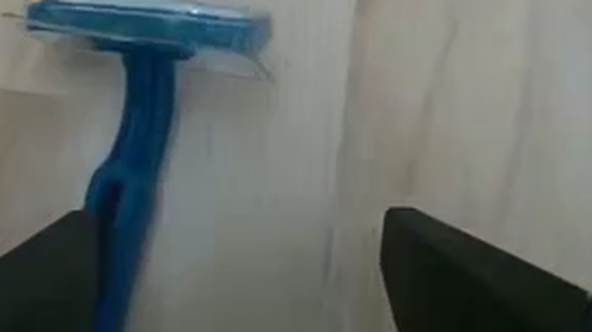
How far back from the lens is the wooden worktop located at (506, 11)? Answer in a sentence.
The scene depth at the wooden worktop located at (506, 11) is 13.2 centimeters.
Distance from the spot at pixel (538, 96) to the slim blue plastic razor located at (129, 120)? Answer in a sentence.
In the real scene, the slim blue plastic razor located at (129, 120) and the spot at pixel (538, 96) are separated by 7.2 centimeters, point to point.
Need depth of the slim blue plastic razor located at (129, 120) from the camera. Answer in a sentence.
From where the picture was taken, the slim blue plastic razor located at (129, 120) is about 11.9 centimeters away.
Now find how far the spot at pixel (458, 9) is from the wooden worktop located at (506, 11). Answer in a sentence.
Between the wooden worktop located at (506, 11) and the spot at pixel (458, 9), the distance is 0.9 centimeters.
Compute the norm of the vector from the spot at pixel (116, 172) to the spot at pixel (445, 90). Answer in a sentence.
The spot at pixel (116, 172) and the spot at pixel (445, 90) are 5.9 centimeters apart.
